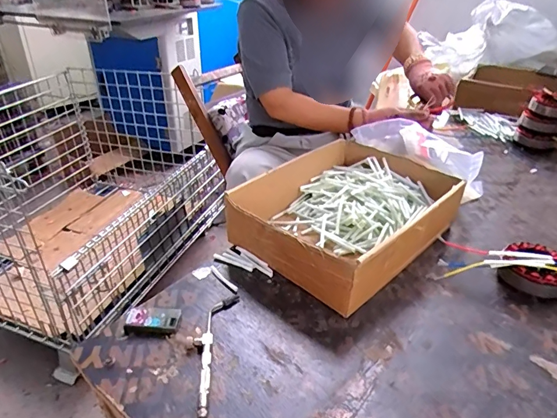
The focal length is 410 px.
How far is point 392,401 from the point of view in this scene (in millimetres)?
448

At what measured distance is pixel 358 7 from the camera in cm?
114.6

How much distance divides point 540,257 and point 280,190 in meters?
0.388

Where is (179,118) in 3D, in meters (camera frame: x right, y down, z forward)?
(-0.367, -0.335, 1.507)

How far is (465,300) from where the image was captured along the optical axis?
0.582 metres

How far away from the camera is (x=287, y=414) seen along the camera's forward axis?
1.400ft

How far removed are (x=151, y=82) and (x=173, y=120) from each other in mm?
164

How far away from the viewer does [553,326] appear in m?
0.549

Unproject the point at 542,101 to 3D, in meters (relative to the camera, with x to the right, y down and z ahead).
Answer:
(0.581, -0.239, 0.966)

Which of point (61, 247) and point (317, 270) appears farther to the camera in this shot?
point (61, 247)

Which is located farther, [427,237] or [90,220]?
[90,220]

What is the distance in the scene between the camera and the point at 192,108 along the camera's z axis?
1.208m

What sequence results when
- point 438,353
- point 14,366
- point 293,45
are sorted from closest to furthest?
point 438,353, point 293,45, point 14,366

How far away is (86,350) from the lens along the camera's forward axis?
48.1cm

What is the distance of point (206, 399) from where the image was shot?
430 millimetres

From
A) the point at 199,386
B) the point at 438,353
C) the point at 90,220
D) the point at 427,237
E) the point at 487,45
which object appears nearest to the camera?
the point at 199,386

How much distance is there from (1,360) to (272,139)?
0.981 m

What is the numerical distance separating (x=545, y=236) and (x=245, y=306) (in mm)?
516

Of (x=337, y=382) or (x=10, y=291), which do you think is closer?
(x=337, y=382)

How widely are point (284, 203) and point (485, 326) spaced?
0.348 m

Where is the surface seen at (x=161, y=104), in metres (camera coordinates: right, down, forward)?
(-0.430, -0.383, 1.486)

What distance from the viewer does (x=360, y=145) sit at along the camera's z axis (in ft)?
2.616

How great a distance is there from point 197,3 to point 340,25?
77.8 cm
